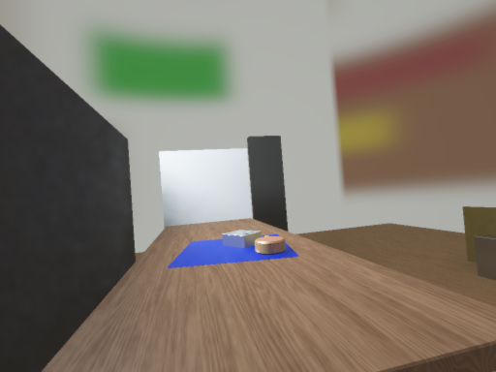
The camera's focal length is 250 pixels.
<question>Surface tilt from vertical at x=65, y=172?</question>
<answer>0 degrees.</answer>
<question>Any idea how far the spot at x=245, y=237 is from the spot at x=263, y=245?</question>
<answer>121 millimeters.</answer>
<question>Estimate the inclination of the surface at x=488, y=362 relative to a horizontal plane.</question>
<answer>90 degrees.</answer>
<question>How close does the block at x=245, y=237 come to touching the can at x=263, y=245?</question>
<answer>57 millimeters.</answer>
